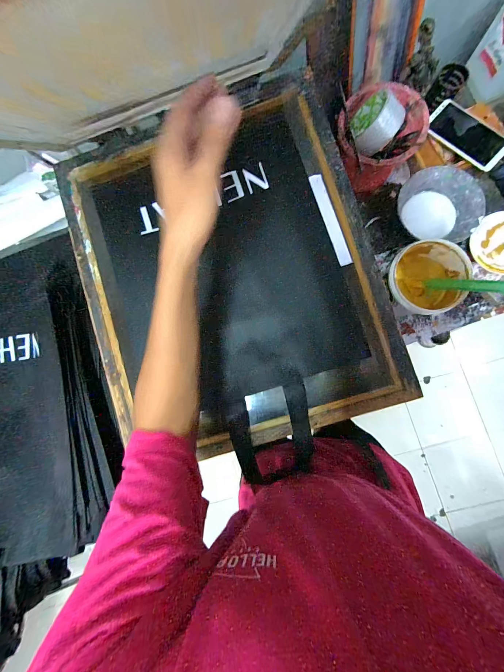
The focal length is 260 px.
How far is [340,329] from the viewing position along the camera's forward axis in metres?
0.440

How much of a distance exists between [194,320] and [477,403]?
5.042 feet

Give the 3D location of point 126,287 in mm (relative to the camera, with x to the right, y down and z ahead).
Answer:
(-236, -92, 495)

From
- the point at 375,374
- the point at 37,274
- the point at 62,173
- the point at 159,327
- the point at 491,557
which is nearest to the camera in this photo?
the point at 159,327

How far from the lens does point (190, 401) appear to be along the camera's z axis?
316 millimetres

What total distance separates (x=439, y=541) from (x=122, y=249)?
2.192ft

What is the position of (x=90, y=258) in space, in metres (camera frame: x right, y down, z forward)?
(-0.297, -0.142, 0.482)

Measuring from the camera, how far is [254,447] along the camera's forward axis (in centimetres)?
43.5

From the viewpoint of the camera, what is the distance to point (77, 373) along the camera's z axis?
504mm

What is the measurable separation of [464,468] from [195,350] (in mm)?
1530

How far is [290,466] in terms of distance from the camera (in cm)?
43.4

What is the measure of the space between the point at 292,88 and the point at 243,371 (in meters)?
0.497

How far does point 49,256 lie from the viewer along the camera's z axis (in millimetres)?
692

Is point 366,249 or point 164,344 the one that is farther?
point 366,249

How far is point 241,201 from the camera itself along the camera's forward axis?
0.455 meters

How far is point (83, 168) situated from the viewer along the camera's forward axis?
49.0 cm

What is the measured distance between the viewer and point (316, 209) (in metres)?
0.445

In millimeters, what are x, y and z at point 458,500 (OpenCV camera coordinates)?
(952, 760, 1209)

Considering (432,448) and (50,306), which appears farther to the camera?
(432,448)

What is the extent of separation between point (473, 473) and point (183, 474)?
1553 mm

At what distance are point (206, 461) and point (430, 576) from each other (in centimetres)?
46.6

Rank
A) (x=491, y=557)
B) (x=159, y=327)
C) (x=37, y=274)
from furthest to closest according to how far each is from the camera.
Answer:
(x=491, y=557)
(x=37, y=274)
(x=159, y=327)

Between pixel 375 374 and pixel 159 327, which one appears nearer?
pixel 159 327
